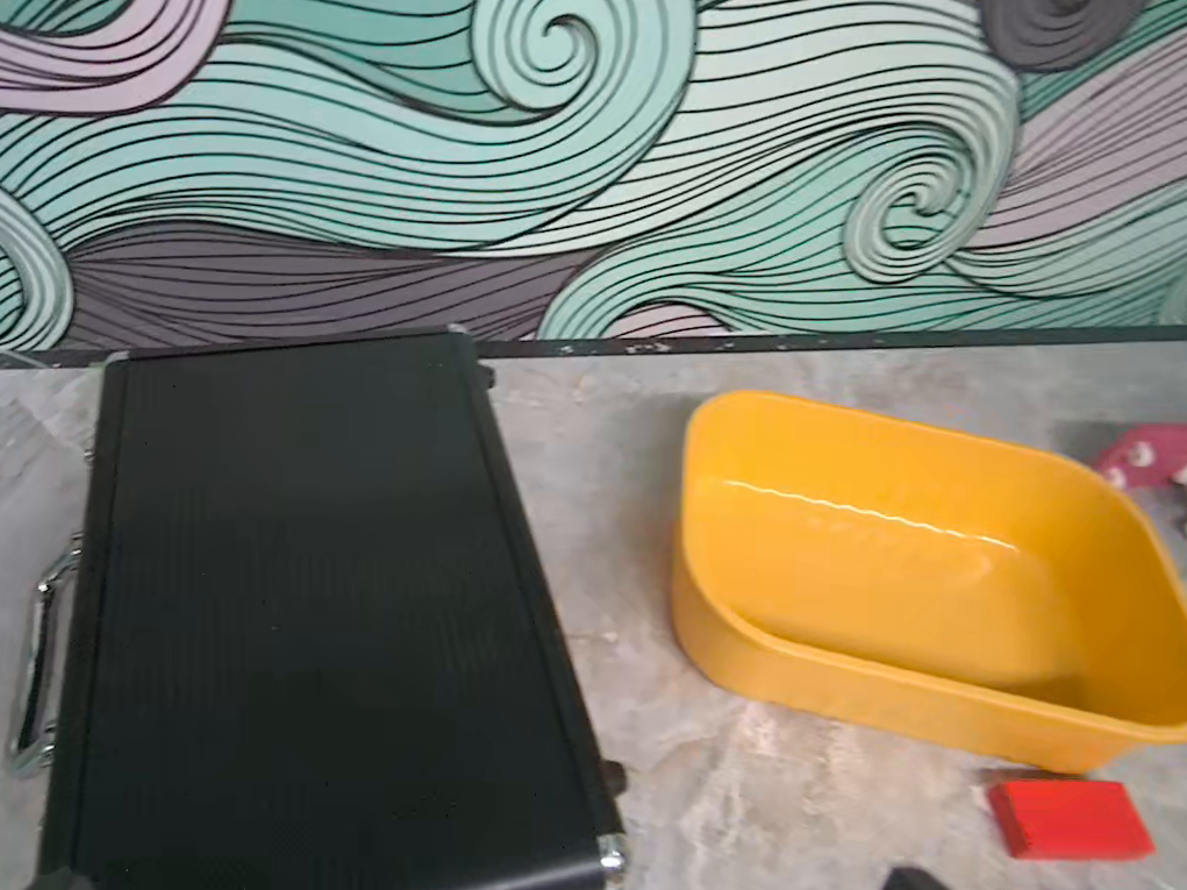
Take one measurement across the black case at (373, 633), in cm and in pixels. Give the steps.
True size ≈ 20.0 cm
Edges: (58, 713), (547, 590)
Apparent size = √((547 - 58)² + (713 - 590)²) = 504 px
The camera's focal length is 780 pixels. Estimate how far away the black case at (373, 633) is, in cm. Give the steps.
Depth = focal length · true size / apparent size = 780 · 20.0 / 504 = 31.0 cm
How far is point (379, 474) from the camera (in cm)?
38.8
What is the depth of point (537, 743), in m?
0.31
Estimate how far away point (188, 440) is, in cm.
39.0
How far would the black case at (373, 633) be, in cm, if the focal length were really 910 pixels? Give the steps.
Depth = focal length · true size / apparent size = 910 · 20.0 / 504 = 36.1 cm
